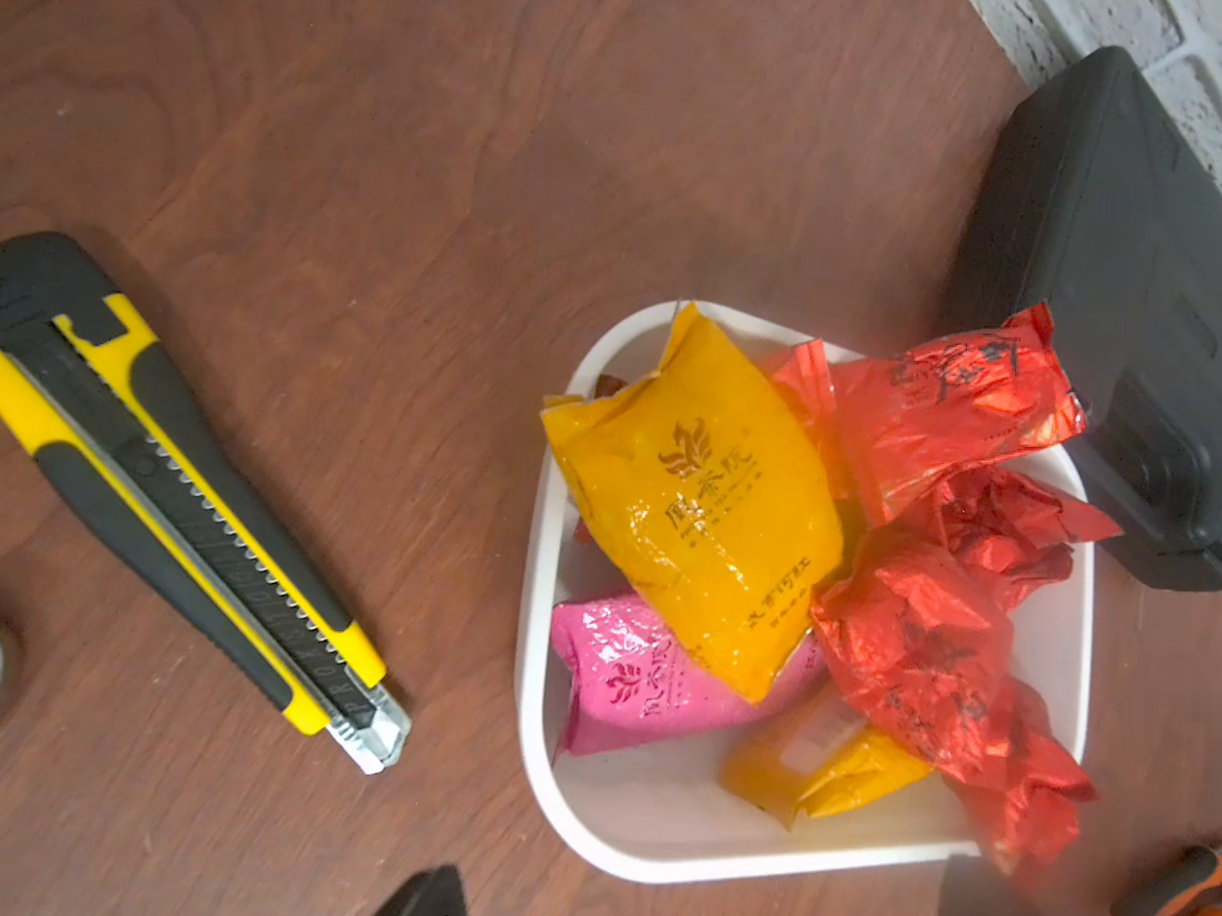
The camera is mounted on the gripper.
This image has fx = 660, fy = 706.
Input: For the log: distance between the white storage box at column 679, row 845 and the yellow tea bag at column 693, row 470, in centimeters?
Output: 10.9 centimeters.
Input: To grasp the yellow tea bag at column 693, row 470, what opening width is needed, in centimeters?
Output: 6.7 centimeters.
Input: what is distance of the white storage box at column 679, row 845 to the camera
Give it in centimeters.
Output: 20.2 centimeters.
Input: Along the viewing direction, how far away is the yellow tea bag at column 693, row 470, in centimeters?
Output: 18.0 centimeters.
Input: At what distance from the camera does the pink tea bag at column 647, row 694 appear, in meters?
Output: 0.227 meters.
